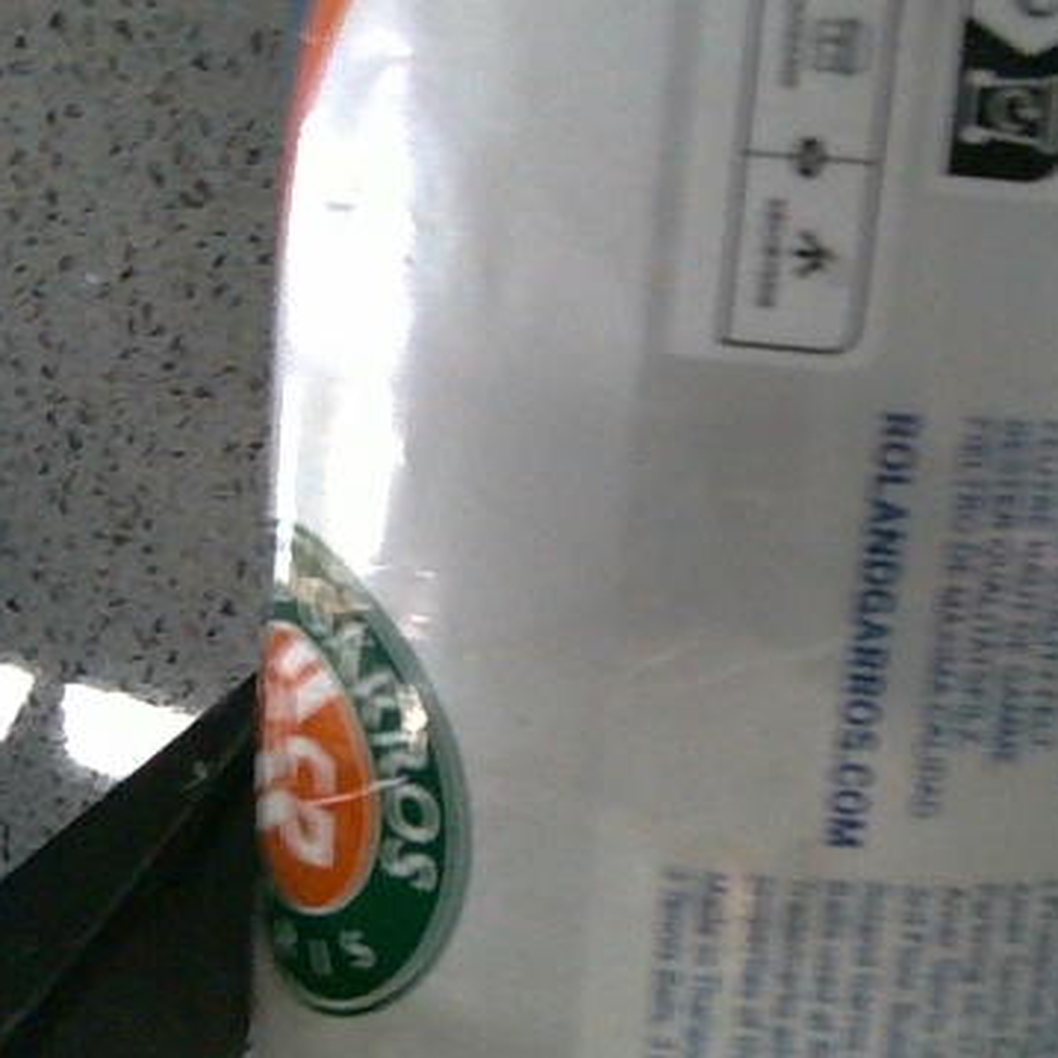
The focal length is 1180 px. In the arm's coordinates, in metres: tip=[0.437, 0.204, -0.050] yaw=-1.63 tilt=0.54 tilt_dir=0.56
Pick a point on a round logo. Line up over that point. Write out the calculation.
Round logo: pixel (363, 808)
Going straight down, the gripper lands at: (697, 701)
Offset right in the image ≈ -0.013 m
Offset up in the image ≈ 0.002 m
Image right, in the arm's axes = (cos(yaw), sin(yaw)) = (cos(-1.63), sin(-1.63)) = (-0.059, -0.998)
Image up, in the arm's axes = (-sin(yaw), cos(yaw)) = (0.998, -0.059)
Move = offset right · image right + offset up · image up = -0.013 · (-0.059, -0.998) + 0.002 · (0.998, -0.059) = (0.003, 0.013) m
Target = tip + move = (0.437, 0.204) + (0.003, 0.013) = (0.440, 0.217) m
Distance to move = √(0.003² + 0.013²) = 0.013 m
Lined up before the move (within 0.02 m)? 0.013 < 0.02, so yes
